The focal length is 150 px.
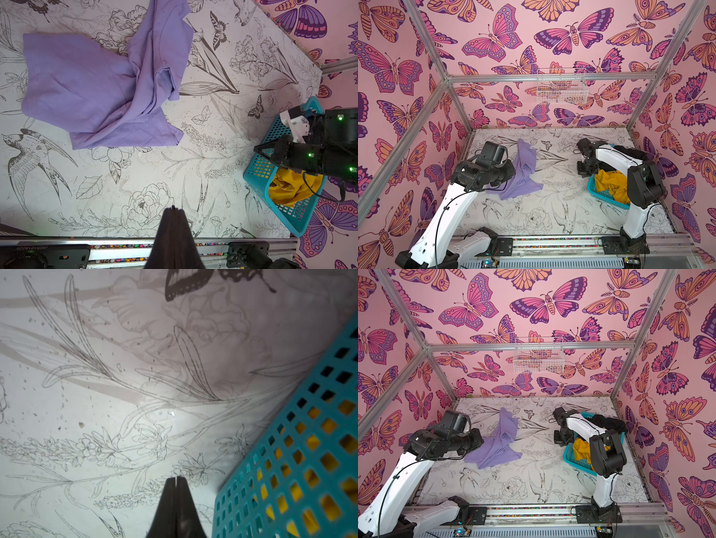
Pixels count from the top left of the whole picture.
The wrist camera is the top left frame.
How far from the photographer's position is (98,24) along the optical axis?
0.30 m

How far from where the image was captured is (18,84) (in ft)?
0.83

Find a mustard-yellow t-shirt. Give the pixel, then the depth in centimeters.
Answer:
(292, 188), 46.0 centimeters

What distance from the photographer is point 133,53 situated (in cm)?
30.7

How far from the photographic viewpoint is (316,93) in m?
0.67

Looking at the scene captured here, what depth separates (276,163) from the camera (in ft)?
1.14

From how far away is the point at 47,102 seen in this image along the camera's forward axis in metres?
0.25

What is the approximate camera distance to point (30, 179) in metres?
0.27

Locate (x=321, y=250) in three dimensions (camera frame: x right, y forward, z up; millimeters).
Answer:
(534, 586, -405)

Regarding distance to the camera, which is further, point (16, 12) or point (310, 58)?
point (310, 58)

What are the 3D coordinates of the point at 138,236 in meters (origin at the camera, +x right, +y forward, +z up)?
(-0.097, 0.361, -0.226)

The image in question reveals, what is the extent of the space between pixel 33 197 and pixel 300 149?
0.53m

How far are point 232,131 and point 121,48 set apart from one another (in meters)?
0.37

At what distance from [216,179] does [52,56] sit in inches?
18.20

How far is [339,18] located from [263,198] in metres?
0.59

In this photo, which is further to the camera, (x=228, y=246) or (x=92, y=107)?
(x=228, y=246)

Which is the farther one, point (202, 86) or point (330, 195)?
point (330, 195)

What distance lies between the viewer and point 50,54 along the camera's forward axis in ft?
0.83
